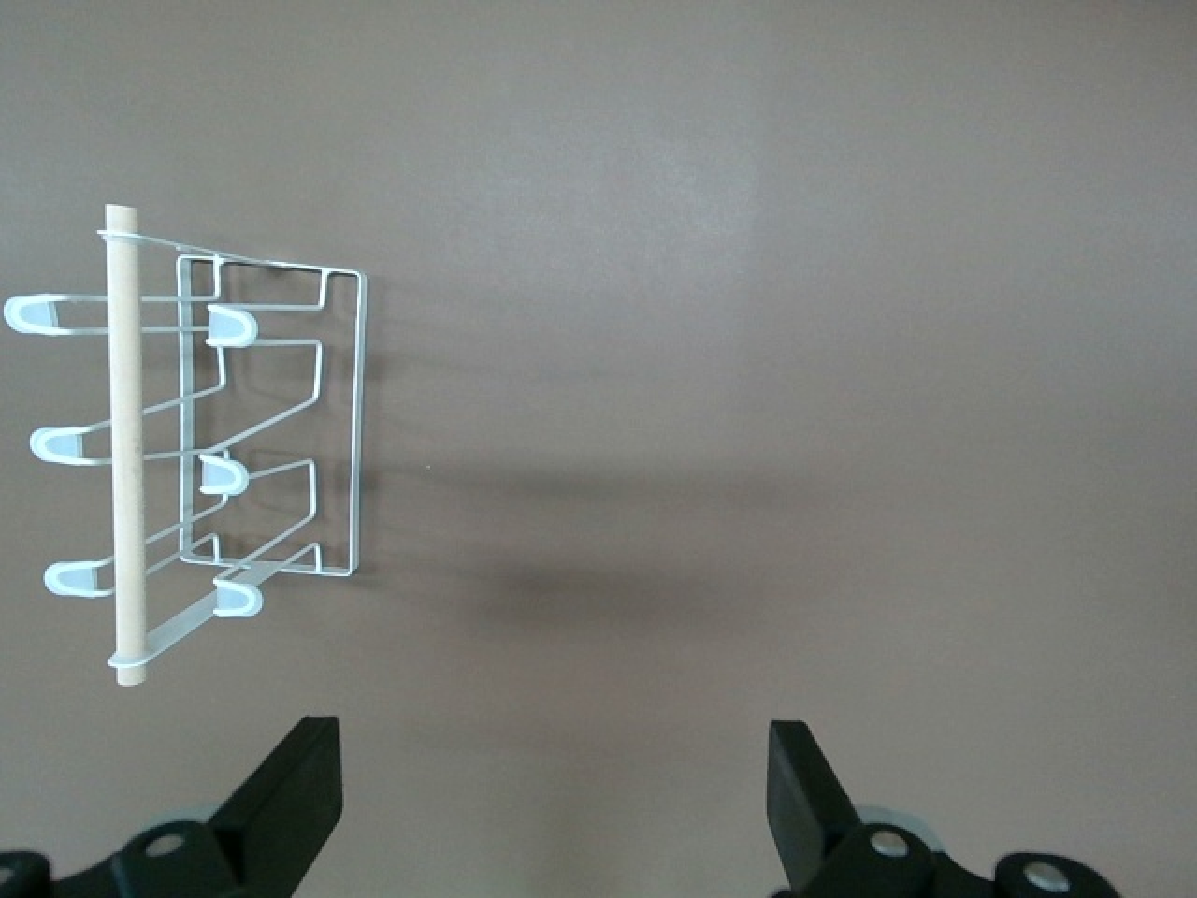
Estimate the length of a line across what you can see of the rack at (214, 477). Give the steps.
Physical span ≈ 20.4 cm
Edge pixels: (30, 445), (360, 445)
Span in the image = 360 - 30 = 330 px
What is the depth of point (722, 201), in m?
0.51
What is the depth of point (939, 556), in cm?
55.1
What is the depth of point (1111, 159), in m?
0.50
